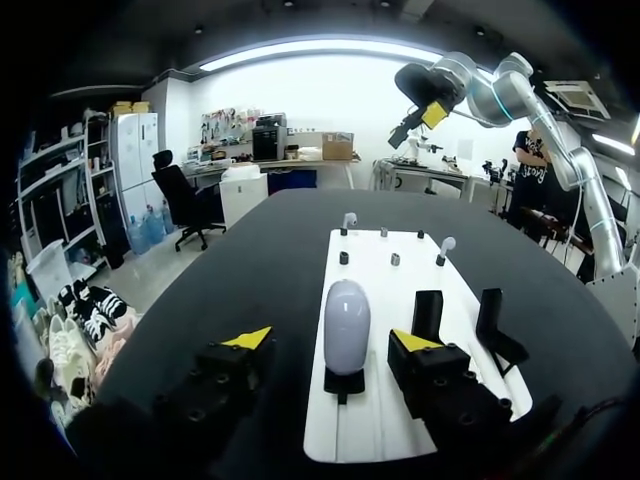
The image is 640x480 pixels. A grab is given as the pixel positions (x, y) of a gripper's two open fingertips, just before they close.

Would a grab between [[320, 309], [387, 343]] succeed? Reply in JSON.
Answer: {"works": true}

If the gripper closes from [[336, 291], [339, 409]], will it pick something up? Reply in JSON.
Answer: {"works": true}

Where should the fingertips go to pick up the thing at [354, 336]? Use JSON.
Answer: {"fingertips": [[305, 343], [386, 346]]}

